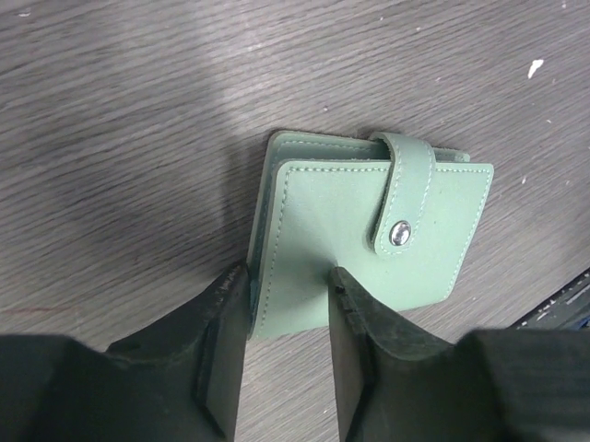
What distance is the spot at (206, 122) from the camera at?
Answer:
Around 0.121 m.
How distant is the spot at (52, 238) from the spot at (582, 229)?
Answer:
Around 0.328 m.
Using depth, how far is the spot at (206, 122) from the spot at (468, 85)?
Answer:
Around 0.115 m.
From the camera's point of view, which is nearer: the spot at (265, 59) or the spot at (468, 85)?
Answer:
The spot at (265, 59).
What depth would a depth sensor at the camera report for the spot at (582, 229)?
Answer:
Around 0.287 m.
